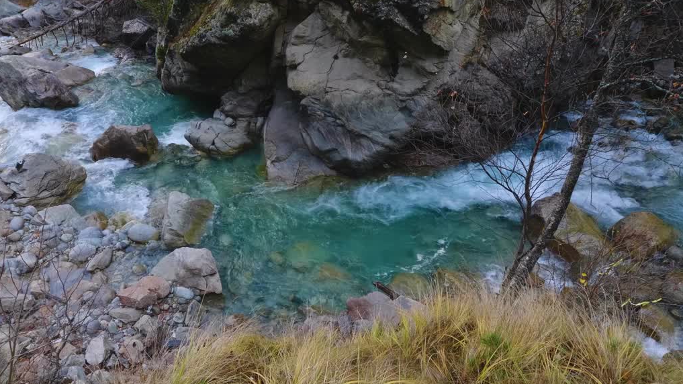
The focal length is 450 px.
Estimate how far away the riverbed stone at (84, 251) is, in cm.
591.0
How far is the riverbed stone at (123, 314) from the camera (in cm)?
489.1
